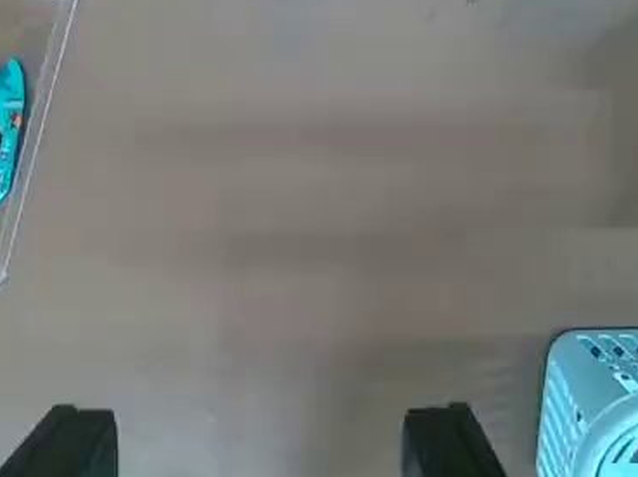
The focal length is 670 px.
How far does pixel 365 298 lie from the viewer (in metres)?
0.621

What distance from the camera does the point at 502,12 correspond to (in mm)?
540

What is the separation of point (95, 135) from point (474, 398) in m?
0.429

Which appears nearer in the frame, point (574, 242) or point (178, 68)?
point (178, 68)

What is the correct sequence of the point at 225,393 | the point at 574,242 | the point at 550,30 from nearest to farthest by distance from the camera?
the point at 550,30
the point at 574,242
the point at 225,393

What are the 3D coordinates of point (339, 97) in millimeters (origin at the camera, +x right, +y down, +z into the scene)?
(17, -120, 562)

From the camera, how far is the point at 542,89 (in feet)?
1.836

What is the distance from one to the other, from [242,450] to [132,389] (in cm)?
12.5

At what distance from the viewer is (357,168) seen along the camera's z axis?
0.582 meters

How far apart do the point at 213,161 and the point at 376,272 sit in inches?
6.96

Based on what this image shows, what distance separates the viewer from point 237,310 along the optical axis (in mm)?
624

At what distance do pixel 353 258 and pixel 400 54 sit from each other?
0.184 meters

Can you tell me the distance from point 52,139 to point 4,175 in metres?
0.050

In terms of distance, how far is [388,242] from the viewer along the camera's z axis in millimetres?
604

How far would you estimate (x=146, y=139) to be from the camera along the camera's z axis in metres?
0.572

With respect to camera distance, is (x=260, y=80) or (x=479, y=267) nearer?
(x=260, y=80)

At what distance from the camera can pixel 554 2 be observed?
0.537 metres

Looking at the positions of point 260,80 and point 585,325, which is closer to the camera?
point 260,80

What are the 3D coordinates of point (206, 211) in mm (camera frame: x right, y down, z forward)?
(-100, -24, 594)

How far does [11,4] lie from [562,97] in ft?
1.531

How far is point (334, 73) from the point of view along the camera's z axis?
1.822 ft

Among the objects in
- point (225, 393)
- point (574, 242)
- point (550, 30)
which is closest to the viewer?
point (550, 30)

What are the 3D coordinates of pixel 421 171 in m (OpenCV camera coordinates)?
(0.089, -0.058, 0.583)
